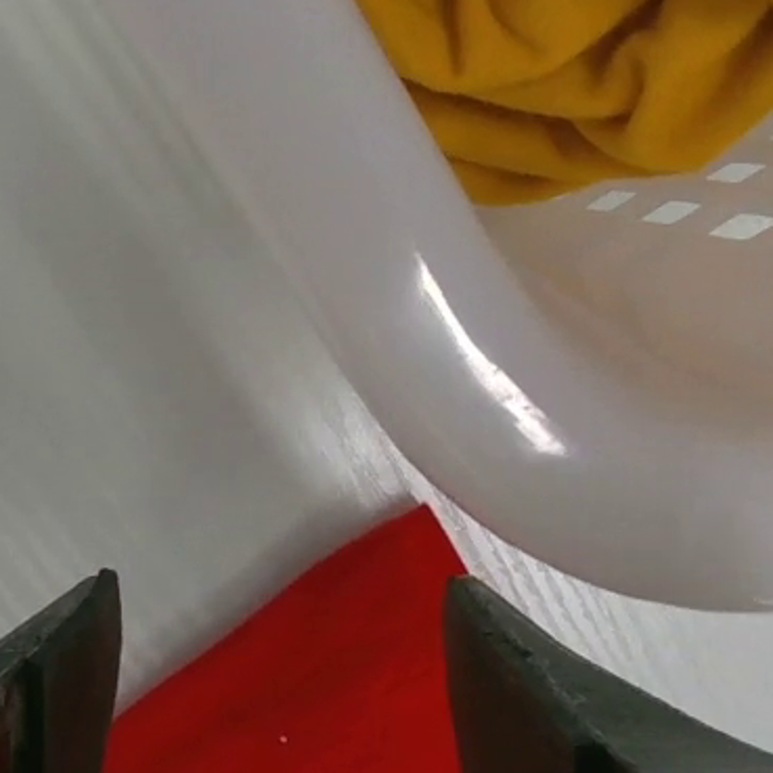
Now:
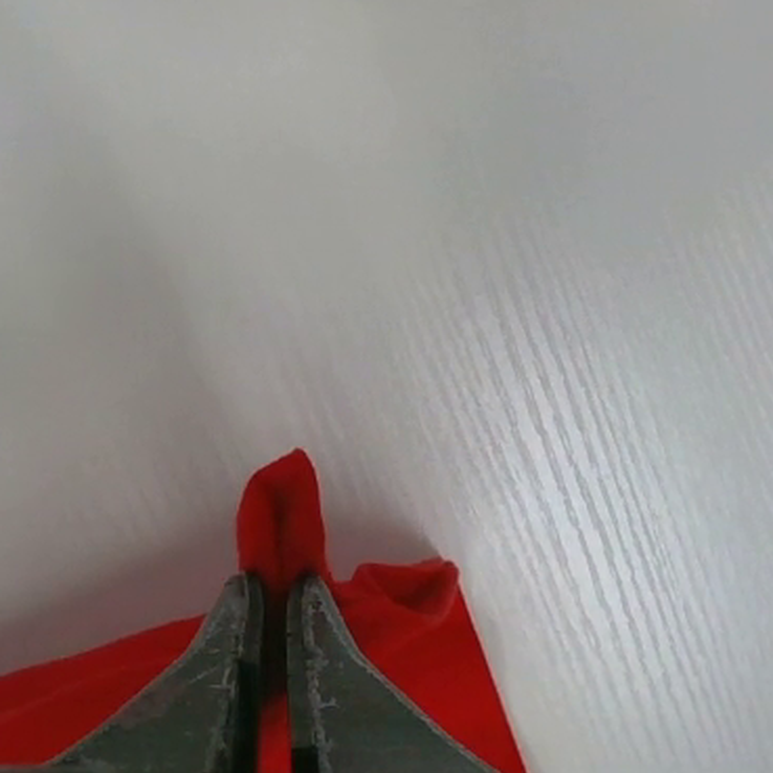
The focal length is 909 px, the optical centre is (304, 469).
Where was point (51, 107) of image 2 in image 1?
[108, 537]
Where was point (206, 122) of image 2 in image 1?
[319, 520]
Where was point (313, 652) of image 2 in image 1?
on the gripper
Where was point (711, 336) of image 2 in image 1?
out of view
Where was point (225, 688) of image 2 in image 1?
on the gripper
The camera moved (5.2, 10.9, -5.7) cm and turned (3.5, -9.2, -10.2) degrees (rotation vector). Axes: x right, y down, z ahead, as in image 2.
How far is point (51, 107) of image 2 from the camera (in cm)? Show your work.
In image 1: (108, 537)
Lens distortion: small
With the camera's turn undone = (108, 537) rotated by (-3.5, 9.2, 10.2) degrees = (242, 568)
Parallax in y = 568 - 107 = 461 px
Pixels from centre = 568 - 469 = 99 px
Depth = (focal length × move down - pixels from centre × move ahead) / parallax = (909 × 10.9 - 99 × (-5.7)) / 461 = (9908.1 - (-564.3)) / 461 = 10472.4 / 461 = 22.7 cm
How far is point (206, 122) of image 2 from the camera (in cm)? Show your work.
In image 1: (319, 520)
Lens distortion: small
With the camera's turn undone = (319, 520) rotated by (-3.5, 9.2, 10.2) degrees = (452, 592)
Parallax in y = 592 - 122 = 470 px
Pixels from centre = 592 - 469 = 123 px
Depth = (focal length × move down - pixels from centre × move ahead) / parallax = (909 × 10.9 - 123 × (-5.7)) / 470 = (9908.1 - (-701.1)) / 470 = 10609.2 / 470 = 22.6 cm
